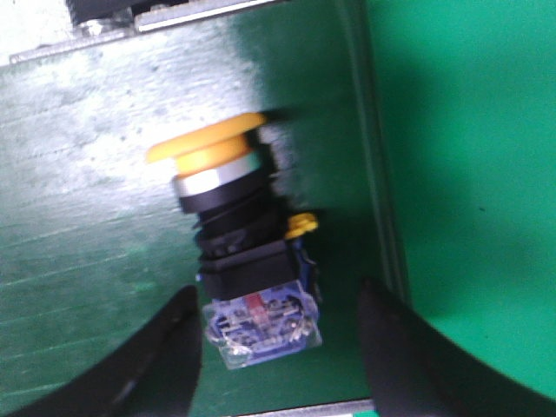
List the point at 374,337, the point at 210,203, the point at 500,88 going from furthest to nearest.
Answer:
the point at 500,88, the point at 210,203, the point at 374,337

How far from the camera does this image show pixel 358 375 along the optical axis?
0.549 ft

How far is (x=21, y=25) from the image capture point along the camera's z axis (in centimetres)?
19.5

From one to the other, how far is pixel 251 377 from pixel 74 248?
86 mm

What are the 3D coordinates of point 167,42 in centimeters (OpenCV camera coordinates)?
(-3.8, -5.5, 15.0)

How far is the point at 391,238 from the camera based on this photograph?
0.16 metres

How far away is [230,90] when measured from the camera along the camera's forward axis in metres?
0.15

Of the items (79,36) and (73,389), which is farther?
(79,36)

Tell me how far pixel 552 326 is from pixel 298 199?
0.17m

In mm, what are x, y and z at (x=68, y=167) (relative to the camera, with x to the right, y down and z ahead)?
(-77, -12, 160)

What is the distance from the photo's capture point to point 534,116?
21.1 centimetres

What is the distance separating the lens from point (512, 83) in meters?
0.21

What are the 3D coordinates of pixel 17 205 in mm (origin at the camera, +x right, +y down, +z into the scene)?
(-98, 3, 164)

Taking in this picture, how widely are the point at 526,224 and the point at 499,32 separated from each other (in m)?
0.10

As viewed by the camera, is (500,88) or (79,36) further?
(500,88)

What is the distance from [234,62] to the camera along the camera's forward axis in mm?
150

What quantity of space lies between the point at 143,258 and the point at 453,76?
6.57 inches

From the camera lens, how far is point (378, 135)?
0.15 meters

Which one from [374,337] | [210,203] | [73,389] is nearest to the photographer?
[73,389]

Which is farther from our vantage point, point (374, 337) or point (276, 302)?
point (276, 302)

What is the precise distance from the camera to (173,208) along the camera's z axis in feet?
0.53

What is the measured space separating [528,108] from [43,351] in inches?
9.62

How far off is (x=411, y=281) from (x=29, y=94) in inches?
7.64
